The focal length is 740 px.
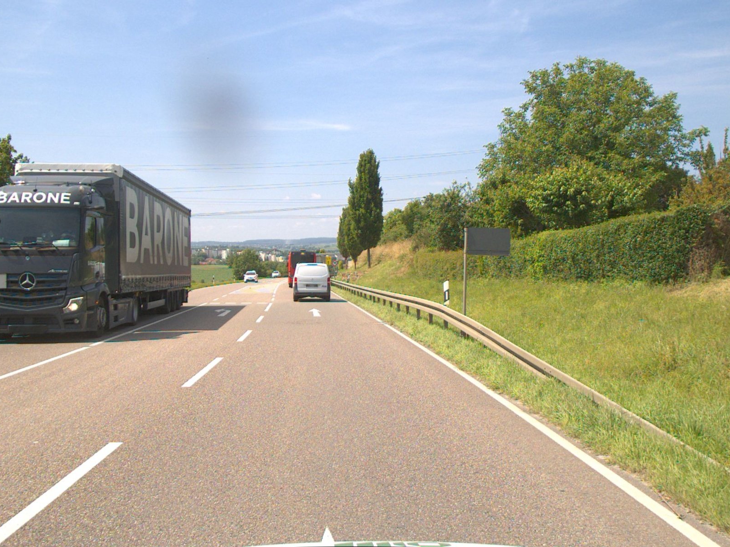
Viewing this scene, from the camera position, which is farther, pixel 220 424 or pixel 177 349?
pixel 177 349

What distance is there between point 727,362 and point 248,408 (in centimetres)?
575

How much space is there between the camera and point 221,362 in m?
12.3

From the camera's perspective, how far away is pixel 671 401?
770cm

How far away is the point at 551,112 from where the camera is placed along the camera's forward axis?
140ft

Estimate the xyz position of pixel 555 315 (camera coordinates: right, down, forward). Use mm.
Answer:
(4103, 870, 15952)

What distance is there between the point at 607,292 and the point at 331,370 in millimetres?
7803

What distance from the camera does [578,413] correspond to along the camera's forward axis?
7.35 meters

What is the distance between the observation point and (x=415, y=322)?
20089 millimetres

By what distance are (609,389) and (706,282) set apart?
821 centimetres

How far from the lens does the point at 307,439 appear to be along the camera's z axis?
22.9 feet

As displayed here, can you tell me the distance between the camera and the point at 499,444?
652 cm

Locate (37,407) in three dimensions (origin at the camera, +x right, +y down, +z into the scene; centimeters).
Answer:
(-366, 143, 819)

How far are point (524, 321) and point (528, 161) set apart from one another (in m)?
28.8

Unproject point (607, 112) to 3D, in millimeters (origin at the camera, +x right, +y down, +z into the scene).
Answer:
(13785, -8738, 42075)

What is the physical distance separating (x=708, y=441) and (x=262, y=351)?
923cm

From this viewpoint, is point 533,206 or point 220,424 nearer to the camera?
point 220,424

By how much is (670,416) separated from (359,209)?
61.4 m

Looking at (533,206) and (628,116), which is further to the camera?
(628,116)

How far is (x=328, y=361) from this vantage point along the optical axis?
12471 mm

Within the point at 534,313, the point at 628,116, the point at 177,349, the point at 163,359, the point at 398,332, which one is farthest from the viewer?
the point at 628,116

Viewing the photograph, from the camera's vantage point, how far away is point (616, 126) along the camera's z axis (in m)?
40.9

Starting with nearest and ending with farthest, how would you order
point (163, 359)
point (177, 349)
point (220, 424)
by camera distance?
point (220, 424) → point (163, 359) → point (177, 349)
